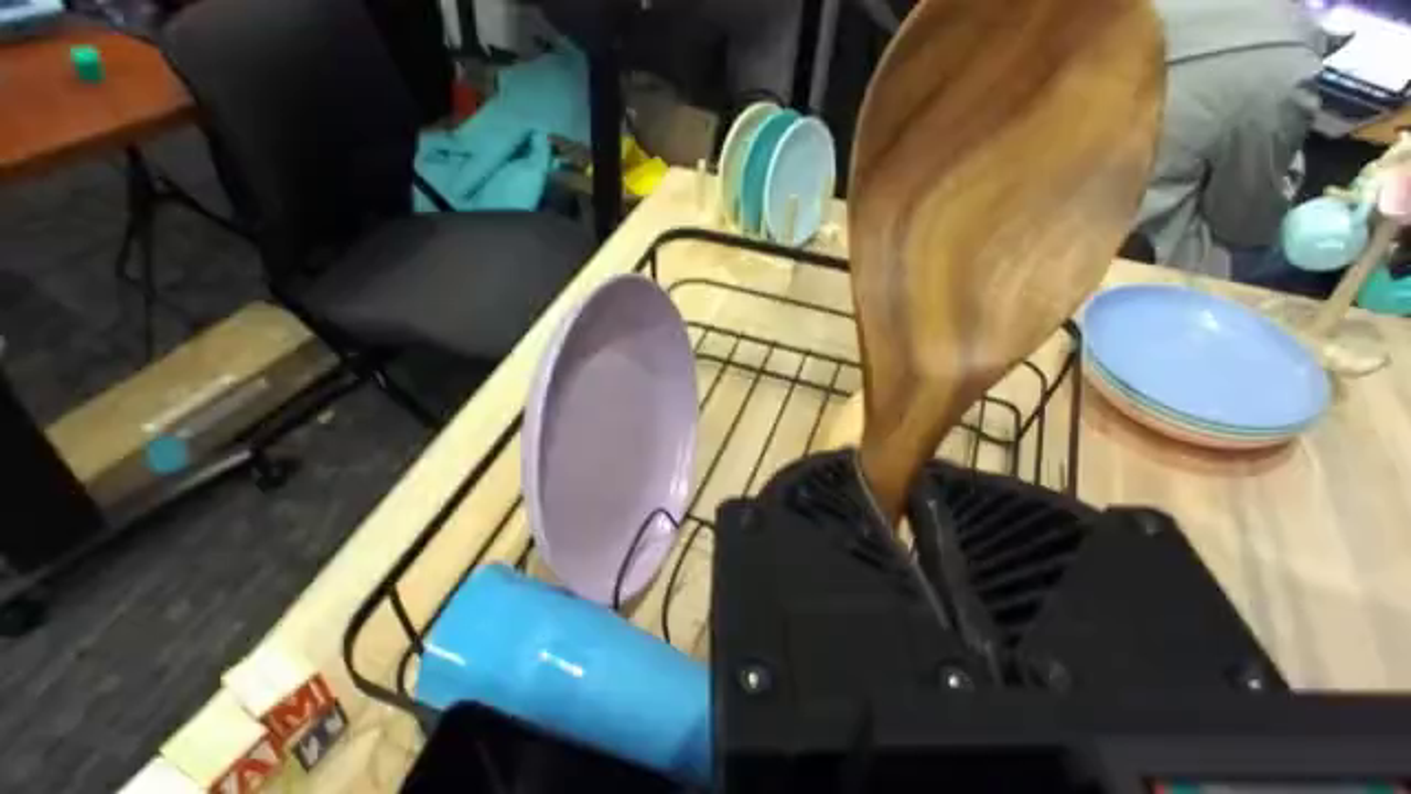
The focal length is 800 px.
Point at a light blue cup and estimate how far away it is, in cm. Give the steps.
Pixel: (1326, 232)
Endpoints: (1326, 197), (1326, 270)
Size in the image = 270 − 197 = 73 px
Real size ≈ 5.8 cm
Distance = focal length × real size ÷ size in the image = 800 × 5.8 ÷ 73 = 63.6 cm
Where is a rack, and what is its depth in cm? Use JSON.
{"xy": [777, 382], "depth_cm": 62.0}
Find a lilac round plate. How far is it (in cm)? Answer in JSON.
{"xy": [609, 409], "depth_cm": 45.3}
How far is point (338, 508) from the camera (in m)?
1.559
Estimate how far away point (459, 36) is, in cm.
226.6
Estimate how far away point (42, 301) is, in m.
2.002
